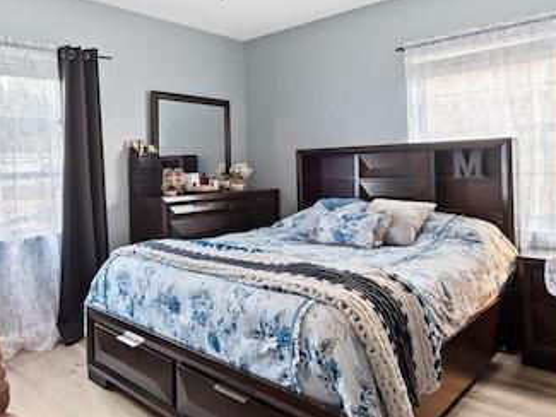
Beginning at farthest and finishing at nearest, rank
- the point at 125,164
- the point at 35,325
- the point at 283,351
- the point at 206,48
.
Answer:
the point at 206,48 → the point at 125,164 → the point at 35,325 → the point at 283,351

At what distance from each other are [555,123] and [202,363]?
2780 millimetres

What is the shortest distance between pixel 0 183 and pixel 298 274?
7.17 ft

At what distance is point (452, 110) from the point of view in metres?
3.68

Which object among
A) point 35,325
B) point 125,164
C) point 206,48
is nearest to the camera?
point 35,325

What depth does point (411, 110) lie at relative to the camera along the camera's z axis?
383 centimetres

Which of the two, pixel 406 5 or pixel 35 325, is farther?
pixel 406 5

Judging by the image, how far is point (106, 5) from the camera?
3452 millimetres

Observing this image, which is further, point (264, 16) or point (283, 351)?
point (264, 16)

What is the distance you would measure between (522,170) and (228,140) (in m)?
2.50

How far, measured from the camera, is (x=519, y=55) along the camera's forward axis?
11.2 feet

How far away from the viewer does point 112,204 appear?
363 cm

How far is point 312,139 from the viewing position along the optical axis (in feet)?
14.5

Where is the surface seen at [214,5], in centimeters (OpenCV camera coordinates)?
(-55, -174, 372)

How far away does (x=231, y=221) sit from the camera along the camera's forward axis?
13.6ft

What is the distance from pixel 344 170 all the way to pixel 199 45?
1.84 m

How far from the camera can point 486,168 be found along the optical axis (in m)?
3.63

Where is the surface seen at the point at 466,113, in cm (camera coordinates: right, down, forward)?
(133, -72, 364)

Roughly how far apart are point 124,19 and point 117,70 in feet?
1.52

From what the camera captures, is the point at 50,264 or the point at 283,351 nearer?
the point at 283,351

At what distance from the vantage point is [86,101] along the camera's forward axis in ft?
10.8

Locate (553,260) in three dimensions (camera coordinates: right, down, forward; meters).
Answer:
(0.75, 0.14, 1.49)

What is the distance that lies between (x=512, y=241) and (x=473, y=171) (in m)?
0.55
